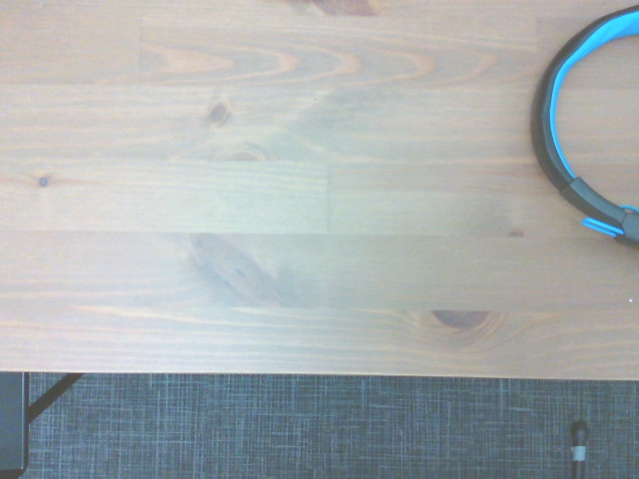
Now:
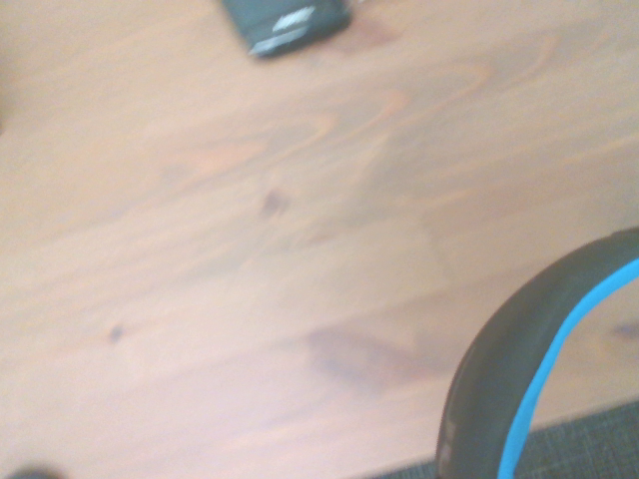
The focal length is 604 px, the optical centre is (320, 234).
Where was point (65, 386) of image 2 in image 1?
out of view
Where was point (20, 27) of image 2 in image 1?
out of view
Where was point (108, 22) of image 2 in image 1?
out of view
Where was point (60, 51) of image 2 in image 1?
out of view
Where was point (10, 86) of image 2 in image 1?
out of view
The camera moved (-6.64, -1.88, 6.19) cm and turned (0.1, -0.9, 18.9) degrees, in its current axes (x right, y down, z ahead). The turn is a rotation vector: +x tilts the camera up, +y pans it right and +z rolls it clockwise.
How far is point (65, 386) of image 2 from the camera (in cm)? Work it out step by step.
In image 1: out of view, so can't triangulate
Depth: about 30.9 cm
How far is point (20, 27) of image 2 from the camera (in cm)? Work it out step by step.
In image 1: out of view, so can't triangulate
Depth: about 37.1 cm
